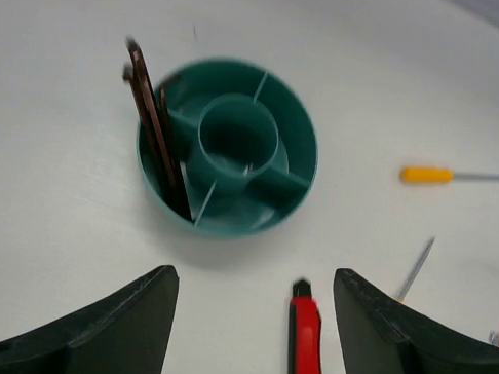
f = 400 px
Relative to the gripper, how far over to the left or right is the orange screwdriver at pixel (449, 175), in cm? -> Something like 21.8 cm right.
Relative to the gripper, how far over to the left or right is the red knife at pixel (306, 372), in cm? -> Something like 4.1 cm right.
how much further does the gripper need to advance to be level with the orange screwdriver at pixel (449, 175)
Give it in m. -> About 0.273 m along the axis.
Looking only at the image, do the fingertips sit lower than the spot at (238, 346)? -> No.
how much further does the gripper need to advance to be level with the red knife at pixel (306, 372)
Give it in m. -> The red knife at pixel (306, 372) is 0.060 m ahead.
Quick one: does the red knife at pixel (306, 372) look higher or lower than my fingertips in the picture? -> In the picture, the red knife at pixel (306, 372) appears lower than the fingertips.
